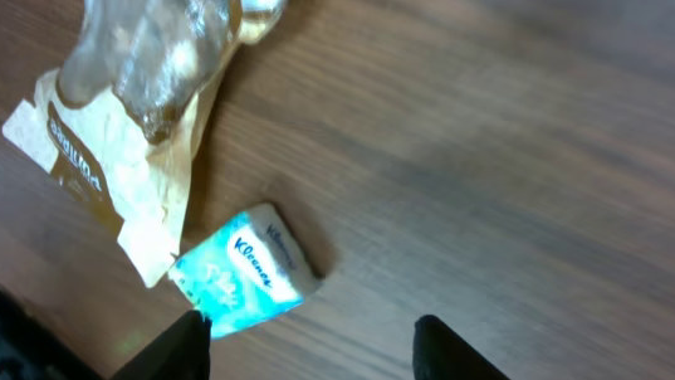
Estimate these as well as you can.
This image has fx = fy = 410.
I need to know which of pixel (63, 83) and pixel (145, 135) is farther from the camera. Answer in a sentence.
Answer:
Of pixel (63, 83) and pixel (145, 135), the more remote from the camera is pixel (63, 83).
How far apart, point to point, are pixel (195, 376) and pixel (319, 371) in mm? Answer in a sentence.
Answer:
Going straight from pixel (195, 376) to pixel (319, 371) covers 169 mm.
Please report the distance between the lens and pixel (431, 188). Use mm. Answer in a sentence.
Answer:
The depth of pixel (431, 188) is 180 mm.
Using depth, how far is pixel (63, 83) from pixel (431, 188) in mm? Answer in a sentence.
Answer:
In the real scene, pixel (63, 83) and pixel (431, 188) are separated by 202 mm, point to point.
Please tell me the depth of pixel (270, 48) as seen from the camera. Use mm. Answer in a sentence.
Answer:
The image puts pixel (270, 48) at a depth of 195 mm.
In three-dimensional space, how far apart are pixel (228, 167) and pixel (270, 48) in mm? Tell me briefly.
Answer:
Straight-line distance, pixel (228, 167) to pixel (270, 48): 71 mm.
